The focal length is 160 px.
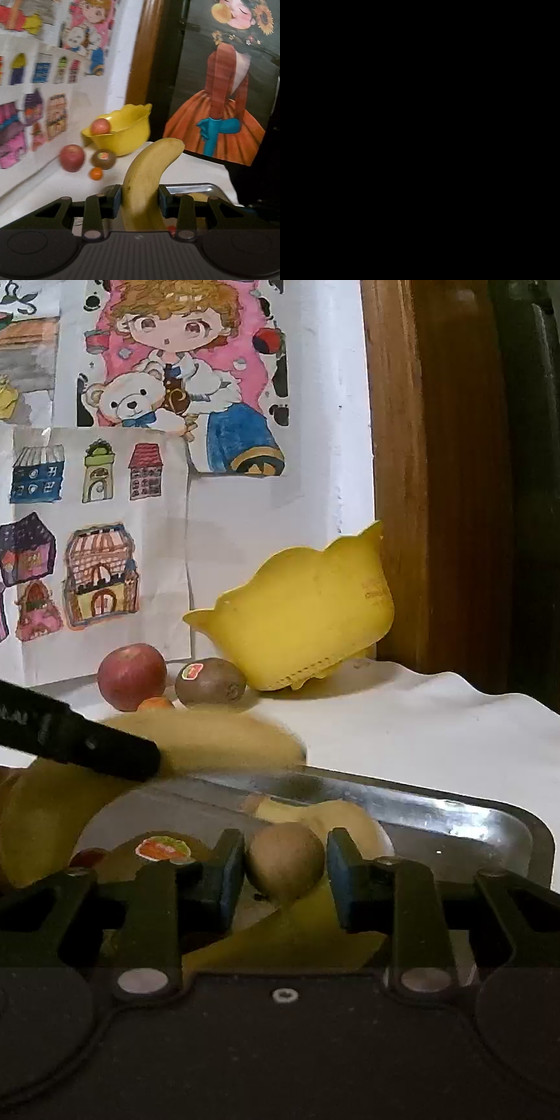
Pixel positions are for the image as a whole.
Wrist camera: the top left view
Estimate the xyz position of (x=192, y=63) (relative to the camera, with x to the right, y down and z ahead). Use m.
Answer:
(0.265, -0.390, 0.710)

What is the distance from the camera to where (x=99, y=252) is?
43 millimetres

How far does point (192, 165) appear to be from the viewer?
524 mm

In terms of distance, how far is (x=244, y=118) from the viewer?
742mm

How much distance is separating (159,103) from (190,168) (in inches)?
16.66

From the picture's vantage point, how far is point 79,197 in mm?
298

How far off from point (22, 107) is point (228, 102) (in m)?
0.86

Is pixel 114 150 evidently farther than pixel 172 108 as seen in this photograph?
No

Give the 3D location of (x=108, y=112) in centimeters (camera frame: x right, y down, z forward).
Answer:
(-13.0, -11.3, 64.6)

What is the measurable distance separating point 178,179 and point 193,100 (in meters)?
0.49

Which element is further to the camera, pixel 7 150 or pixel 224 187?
pixel 224 187

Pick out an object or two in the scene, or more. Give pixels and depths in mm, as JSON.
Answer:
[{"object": "red apple", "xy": [72, 157], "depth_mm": 352}, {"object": "small orange fruit", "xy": [96, 173], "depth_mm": 358}, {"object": "kiwi", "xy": [103, 159], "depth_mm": 390}, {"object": "yellow banana", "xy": [149, 176], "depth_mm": 145}, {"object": "yellow bowl", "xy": [125, 134], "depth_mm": 405}]

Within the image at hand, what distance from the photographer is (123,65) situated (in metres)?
0.58

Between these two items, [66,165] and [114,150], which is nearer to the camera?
[66,165]

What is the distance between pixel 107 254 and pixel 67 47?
389 mm

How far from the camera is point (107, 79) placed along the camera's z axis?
1.852 feet

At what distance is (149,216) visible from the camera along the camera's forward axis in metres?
0.12

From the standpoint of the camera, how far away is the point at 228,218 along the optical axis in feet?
0.21
